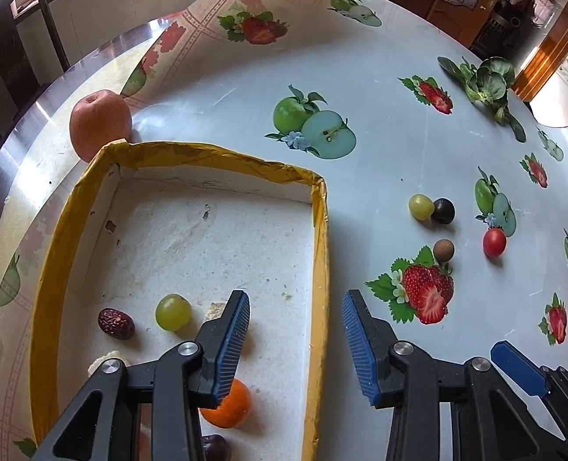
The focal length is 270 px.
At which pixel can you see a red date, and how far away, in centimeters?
[116, 324], 15.3 centimeters

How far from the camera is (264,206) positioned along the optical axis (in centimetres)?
22.5

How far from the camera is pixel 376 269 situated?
0.219m

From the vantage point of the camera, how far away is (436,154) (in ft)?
0.897

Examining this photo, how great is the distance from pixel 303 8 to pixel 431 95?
0.746 feet

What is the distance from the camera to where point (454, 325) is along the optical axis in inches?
8.05

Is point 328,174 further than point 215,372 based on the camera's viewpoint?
Yes

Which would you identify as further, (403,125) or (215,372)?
(403,125)

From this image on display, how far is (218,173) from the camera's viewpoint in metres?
0.212

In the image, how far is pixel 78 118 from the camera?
0.587 ft

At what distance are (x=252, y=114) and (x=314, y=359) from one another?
0.236 m

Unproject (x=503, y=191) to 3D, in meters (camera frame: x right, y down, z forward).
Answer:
(0.302, -0.054, 0.278)

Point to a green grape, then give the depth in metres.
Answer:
(173,311), 0.163 metres

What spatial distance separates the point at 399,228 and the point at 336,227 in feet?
0.212

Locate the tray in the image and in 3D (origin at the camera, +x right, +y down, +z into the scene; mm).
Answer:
(319, 273), at (24, 29, 179)

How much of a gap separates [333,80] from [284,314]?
0.865ft

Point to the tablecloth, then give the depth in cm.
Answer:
(396, 85), 29.0 cm

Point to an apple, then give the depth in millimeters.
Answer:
(99, 124), 190 millimeters

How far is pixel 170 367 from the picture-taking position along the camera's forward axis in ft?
0.224

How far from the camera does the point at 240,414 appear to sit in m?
0.134

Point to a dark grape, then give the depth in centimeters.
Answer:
[216,450], 12.5 centimeters

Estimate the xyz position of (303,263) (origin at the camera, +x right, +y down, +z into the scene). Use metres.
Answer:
(0.015, 0.025, 0.209)

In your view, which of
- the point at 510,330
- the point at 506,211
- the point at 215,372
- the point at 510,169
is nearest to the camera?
the point at 215,372
